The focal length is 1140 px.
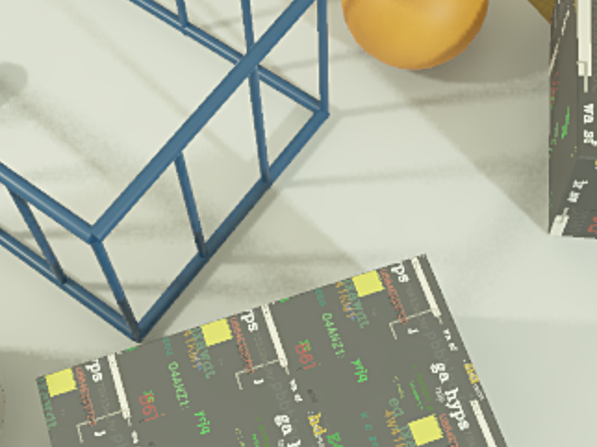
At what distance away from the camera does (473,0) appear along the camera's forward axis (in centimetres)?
54.8

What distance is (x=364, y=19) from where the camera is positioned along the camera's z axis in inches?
21.76

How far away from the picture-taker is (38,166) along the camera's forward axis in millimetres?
576

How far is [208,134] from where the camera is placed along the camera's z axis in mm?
581

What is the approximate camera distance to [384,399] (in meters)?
0.446

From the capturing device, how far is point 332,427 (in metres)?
0.441
